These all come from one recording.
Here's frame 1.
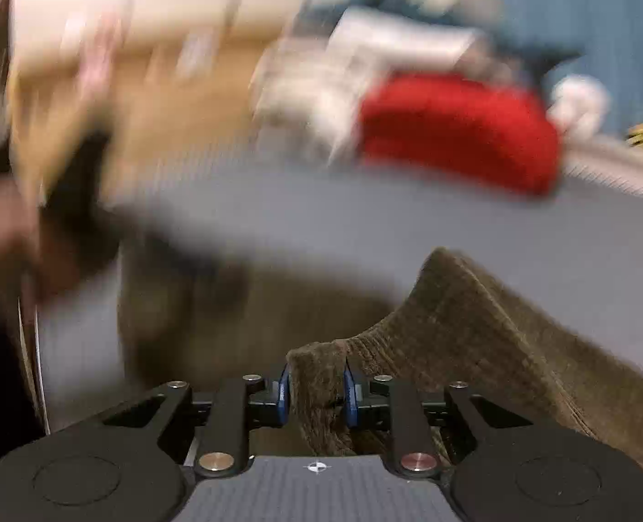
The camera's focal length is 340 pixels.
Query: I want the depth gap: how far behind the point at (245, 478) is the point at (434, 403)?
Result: Approx. 0.03 metres
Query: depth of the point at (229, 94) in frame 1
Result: Approx. 1.23 metres
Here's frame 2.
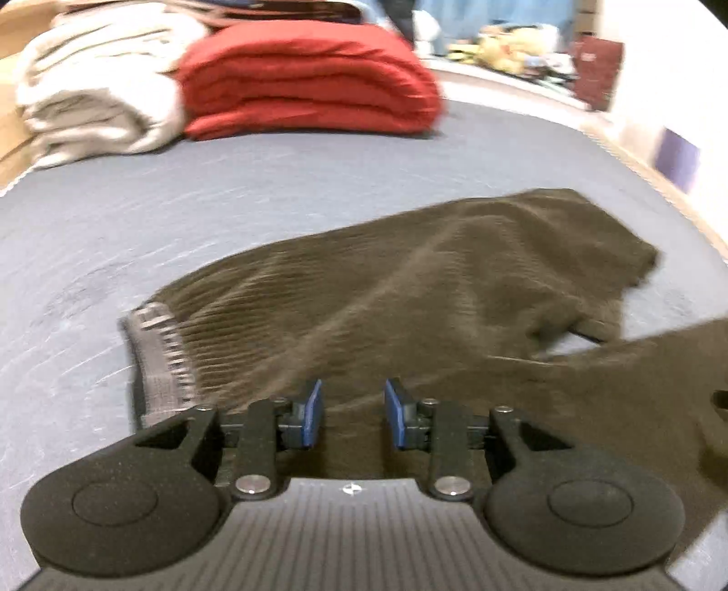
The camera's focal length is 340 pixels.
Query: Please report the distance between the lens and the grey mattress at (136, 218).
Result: Approx. 0.40 metres
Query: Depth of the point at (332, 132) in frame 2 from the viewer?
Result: Approx. 0.66 metres
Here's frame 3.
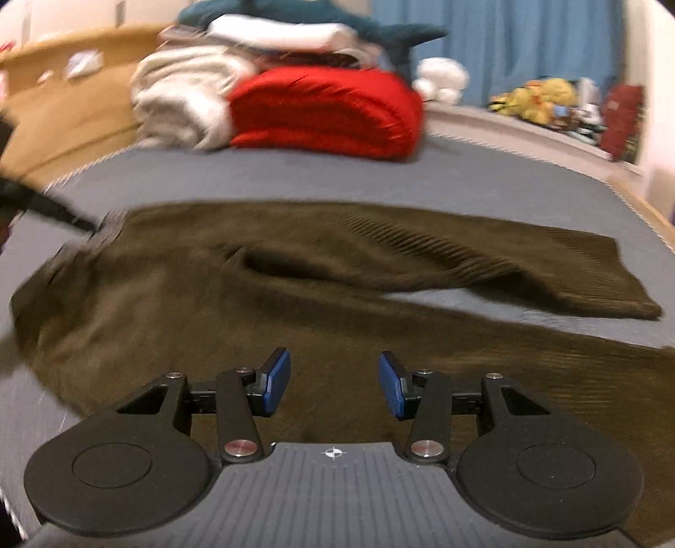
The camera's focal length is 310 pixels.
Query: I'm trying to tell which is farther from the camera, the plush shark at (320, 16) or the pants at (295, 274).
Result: The plush shark
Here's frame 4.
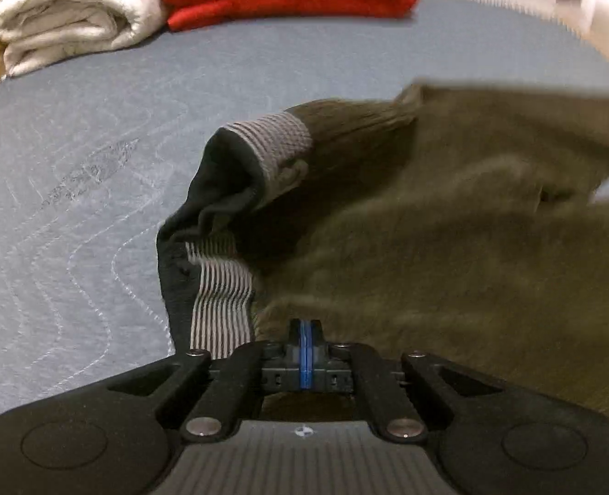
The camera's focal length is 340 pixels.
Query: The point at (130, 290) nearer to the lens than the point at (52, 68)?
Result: Yes
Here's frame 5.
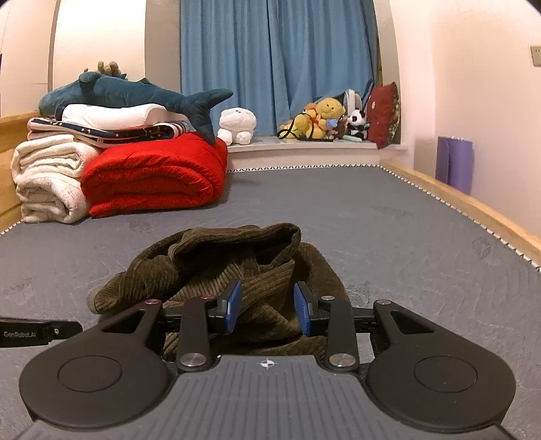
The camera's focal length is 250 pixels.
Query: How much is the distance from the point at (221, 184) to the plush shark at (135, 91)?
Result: Approx. 0.59 metres
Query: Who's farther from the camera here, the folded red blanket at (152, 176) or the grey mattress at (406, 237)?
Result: The folded red blanket
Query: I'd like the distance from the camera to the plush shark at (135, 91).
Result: Approx. 0.86 metres
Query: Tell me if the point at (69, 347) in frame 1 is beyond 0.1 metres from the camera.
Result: Yes
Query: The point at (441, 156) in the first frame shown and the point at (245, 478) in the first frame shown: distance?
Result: Approx. 0.87 metres
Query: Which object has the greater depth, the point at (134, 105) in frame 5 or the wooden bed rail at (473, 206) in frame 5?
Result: The point at (134, 105) in frame 5
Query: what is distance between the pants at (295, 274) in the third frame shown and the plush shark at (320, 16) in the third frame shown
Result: Approx. 0.97 metres
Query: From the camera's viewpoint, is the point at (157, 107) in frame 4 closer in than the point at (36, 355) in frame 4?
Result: No
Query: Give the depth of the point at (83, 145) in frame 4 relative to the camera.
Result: Approx. 0.38 metres
